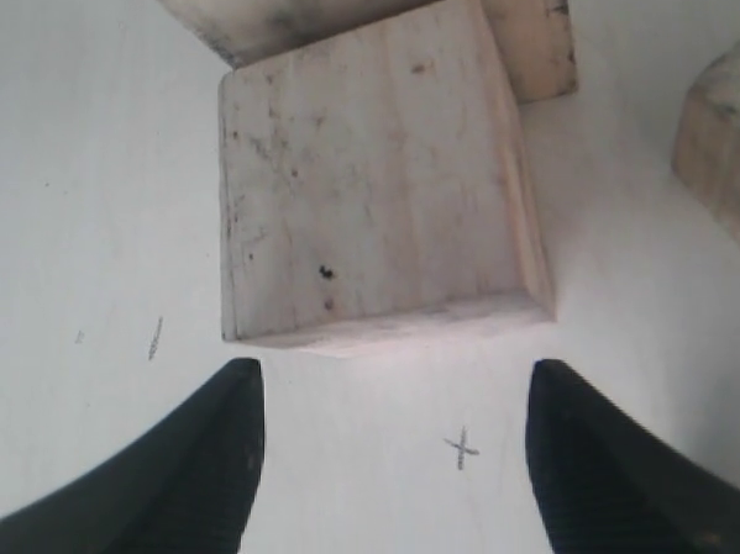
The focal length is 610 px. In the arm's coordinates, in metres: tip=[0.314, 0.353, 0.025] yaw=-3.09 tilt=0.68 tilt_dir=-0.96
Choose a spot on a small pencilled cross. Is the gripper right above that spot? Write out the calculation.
Small pencilled cross: pixel (460, 447)
Spot straight below the gripper: (454, 387)
Offset right in the image ~ 0.001 m
Offset up in the image ~ -0.015 m
Image right, in the arm's axes = (cos(yaw), sin(yaw)) = (cos(-3.09), sin(-3.09)) = (-0.999, -0.052)
Image up, in the arm's axes = (-sin(yaw), cos(yaw)) = (0.052, -0.999)
Move = offset right * image right + offset up * image up = 0.001 * (-0.999, -0.052) + (-0.015) * (0.052, -0.999) = (-0.002, 0.015) m
Target = tip + move = (0.314, 0.353) + (-0.002, 0.015) = (0.312, 0.368) m
Length of the move = sqrt((-0.002)**2 + 0.015**2) = 0.015 m
Lined up (within 0.02 m)? 0.015 < 0.02, so yes
